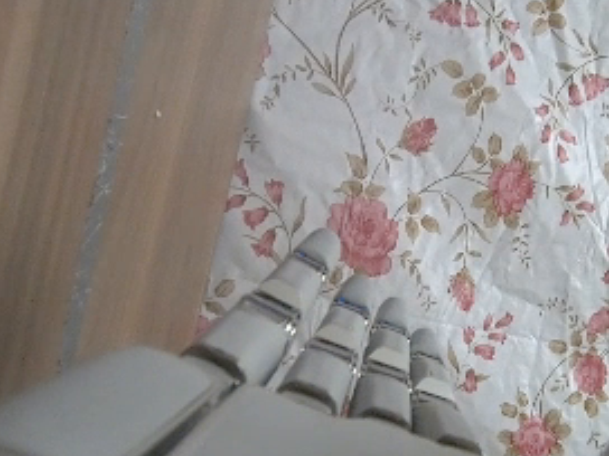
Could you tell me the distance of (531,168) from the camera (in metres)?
0.544

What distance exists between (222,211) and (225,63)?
14.2cm

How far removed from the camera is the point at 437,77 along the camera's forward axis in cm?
55.4

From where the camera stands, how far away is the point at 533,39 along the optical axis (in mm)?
552

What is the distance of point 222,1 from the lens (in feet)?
1.326

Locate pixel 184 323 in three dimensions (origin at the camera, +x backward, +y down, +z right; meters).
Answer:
(-0.492, 0.083, -0.104)

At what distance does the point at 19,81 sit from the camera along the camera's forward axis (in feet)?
0.708

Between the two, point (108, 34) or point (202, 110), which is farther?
point (202, 110)

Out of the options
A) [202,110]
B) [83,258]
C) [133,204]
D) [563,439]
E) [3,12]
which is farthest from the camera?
[563,439]

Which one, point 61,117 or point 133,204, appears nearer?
point 61,117

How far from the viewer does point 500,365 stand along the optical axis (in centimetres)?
53.8

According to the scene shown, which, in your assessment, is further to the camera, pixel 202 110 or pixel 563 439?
pixel 563 439

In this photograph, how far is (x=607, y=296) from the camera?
1.753 feet

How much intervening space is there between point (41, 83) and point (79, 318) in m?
0.116

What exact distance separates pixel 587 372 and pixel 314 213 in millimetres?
373

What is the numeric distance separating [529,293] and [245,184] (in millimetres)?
336

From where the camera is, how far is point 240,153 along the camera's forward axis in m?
0.554

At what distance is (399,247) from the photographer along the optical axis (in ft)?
1.792

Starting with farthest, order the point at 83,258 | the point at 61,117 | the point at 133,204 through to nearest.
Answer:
the point at 133,204, the point at 83,258, the point at 61,117

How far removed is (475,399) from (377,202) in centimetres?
23.8

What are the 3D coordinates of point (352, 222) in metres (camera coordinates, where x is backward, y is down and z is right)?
(-0.547, -0.005, 0.055)

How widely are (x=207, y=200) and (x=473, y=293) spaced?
11.59 inches

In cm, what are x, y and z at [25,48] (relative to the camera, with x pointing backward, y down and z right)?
(-21.6, -5.6, -9.3)
